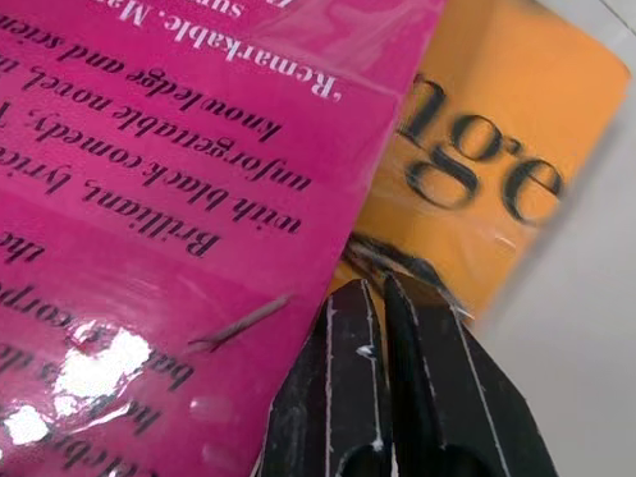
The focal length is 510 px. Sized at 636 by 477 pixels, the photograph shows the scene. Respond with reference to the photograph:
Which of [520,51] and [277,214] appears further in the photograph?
[520,51]

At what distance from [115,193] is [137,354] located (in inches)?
1.17

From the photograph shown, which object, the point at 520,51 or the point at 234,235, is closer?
the point at 234,235

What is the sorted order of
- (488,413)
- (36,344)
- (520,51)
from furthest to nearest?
(520,51) → (36,344) → (488,413)

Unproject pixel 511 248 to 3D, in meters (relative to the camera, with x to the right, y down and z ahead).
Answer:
(0.045, 0.002, 0.115)

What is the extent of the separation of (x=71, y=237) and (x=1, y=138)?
24mm

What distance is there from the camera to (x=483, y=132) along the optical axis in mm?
124

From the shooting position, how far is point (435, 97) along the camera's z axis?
0.13 m

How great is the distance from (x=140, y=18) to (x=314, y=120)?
0.04 m

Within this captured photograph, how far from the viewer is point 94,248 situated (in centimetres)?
8.9

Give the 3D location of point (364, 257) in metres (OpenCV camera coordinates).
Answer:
(0.010, 0.004, 0.114)

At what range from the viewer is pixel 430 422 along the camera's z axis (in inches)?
2.44

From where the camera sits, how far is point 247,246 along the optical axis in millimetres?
91

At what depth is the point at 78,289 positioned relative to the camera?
87mm

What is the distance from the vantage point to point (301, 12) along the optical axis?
0.10 metres

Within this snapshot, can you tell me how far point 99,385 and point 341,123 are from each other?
0.07 metres

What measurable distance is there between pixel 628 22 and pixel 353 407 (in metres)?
0.18

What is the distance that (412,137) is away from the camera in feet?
0.40

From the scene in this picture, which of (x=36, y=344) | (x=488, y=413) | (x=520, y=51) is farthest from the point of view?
(x=520, y=51)

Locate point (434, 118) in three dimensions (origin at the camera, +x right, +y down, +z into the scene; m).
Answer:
(0.029, -0.030, 0.124)

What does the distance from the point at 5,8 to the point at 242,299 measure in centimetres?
7.8

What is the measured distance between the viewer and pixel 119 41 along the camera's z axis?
10.1 centimetres

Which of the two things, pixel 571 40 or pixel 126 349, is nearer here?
pixel 126 349
